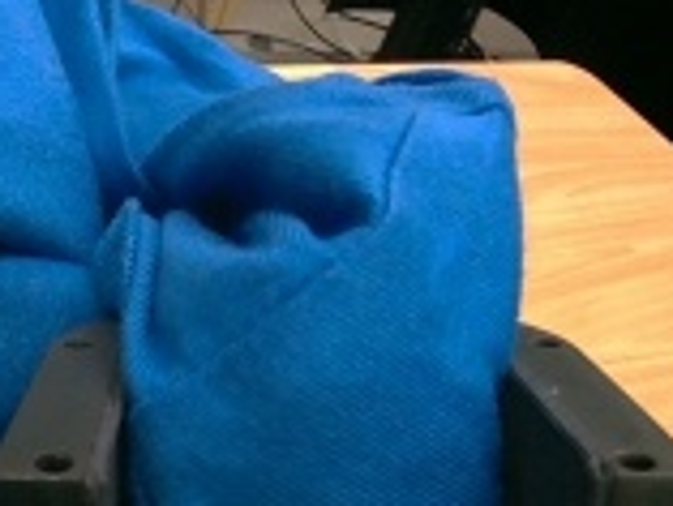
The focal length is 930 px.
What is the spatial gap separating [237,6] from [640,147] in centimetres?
128.7

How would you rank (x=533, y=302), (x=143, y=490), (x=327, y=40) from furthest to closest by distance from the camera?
1. (x=327, y=40)
2. (x=533, y=302)
3. (x=143, y=490)

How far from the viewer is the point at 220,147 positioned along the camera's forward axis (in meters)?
0.10

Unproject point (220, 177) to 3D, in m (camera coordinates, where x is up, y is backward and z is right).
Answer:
(0.007, -0.094, -0.012)

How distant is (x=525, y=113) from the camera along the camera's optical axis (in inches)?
25.02

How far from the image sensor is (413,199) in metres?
0.09

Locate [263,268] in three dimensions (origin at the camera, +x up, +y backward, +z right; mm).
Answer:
(-1, -82, -7)

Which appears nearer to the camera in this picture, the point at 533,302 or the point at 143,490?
the point at 143,490

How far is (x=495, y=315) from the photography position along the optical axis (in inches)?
3.64

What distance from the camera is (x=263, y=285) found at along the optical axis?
0.267 feet

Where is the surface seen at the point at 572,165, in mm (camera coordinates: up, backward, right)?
(52, -605, 142)

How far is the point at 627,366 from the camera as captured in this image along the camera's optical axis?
1.532 ft

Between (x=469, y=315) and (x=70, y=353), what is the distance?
0.04m

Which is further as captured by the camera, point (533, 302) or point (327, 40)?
point (327, 40)

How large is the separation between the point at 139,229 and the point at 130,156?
1.6cm

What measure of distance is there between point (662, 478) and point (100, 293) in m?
0.05

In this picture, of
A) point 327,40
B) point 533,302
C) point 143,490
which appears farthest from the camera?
point 327,40

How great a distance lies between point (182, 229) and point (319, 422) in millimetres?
24

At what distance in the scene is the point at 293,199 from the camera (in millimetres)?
89

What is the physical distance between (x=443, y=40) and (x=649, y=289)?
48.27 inches

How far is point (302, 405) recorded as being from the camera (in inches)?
3.13

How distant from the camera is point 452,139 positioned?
0.09m
